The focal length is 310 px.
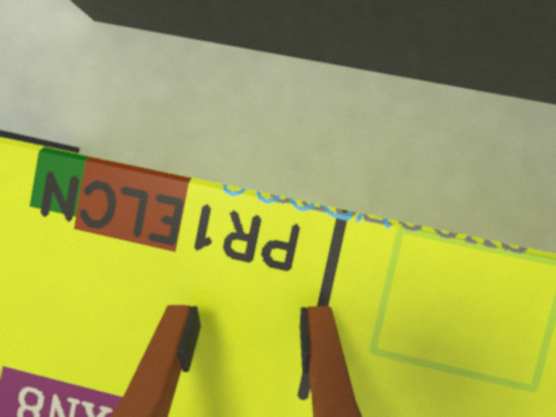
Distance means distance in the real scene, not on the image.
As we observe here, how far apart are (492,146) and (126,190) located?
80.9 centimetres

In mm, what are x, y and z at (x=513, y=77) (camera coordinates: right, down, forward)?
(464, -258, 611)

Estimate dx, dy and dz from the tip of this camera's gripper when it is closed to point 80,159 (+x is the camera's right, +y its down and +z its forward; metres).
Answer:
(-0.064, -0.055, 0.010)

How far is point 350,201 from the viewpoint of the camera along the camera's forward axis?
2.385ft

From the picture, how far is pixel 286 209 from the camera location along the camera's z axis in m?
0.110

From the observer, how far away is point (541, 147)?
693mm

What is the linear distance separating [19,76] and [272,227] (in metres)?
0.984

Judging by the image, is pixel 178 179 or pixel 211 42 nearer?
pixel 178 179

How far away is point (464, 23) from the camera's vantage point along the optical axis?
1.580ft

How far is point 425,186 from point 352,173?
16.9 cm

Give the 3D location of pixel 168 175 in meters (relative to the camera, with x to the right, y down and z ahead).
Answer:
(-0.040, -0.012, 0.114)

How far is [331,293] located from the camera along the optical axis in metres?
0.110

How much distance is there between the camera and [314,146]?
72.8cm

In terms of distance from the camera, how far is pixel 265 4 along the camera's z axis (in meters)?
0.542

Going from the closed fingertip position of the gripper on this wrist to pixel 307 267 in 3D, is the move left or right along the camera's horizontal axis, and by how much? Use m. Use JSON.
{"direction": "right", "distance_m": 0.020}

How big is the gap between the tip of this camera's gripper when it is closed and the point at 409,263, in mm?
58

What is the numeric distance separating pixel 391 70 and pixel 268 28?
283 millimetres

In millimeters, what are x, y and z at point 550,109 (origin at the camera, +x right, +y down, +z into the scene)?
(606, -221, 689)

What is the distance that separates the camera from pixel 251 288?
112 millimetres

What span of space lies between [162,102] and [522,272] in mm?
791

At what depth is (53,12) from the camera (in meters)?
0.761

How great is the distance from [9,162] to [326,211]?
0.120m

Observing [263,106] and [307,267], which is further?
[263,106]

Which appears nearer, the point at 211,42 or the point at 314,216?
the point at 314,216
